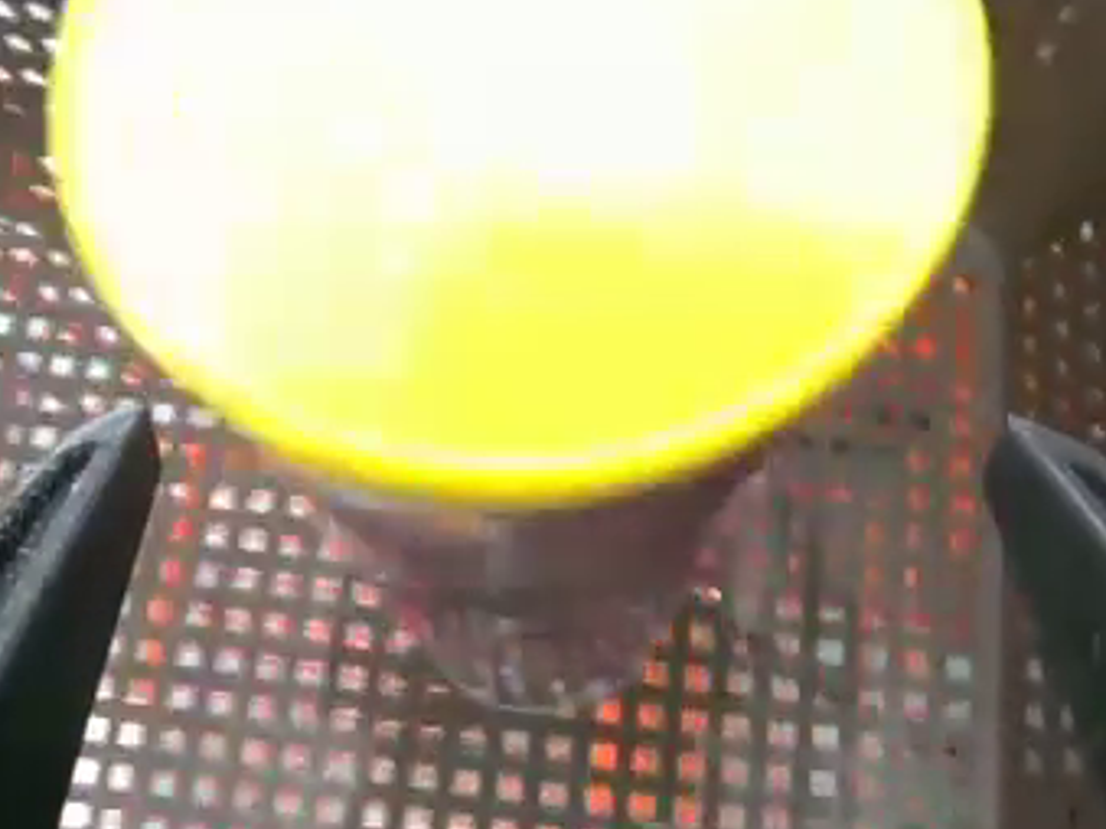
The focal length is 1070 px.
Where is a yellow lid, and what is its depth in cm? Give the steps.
Pixel: (520, 168)
Edge pixels: (66, 207), (964, 207)
Apparent size = 964 - 66 = 898 px
True size ≈ 6.3 cm
Distance = focal length × true size / apparent size = 1070 × 6.3 / 898 = 7.5 cm
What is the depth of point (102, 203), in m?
0.077
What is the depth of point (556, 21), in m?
0.078
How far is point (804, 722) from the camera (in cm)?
26.8
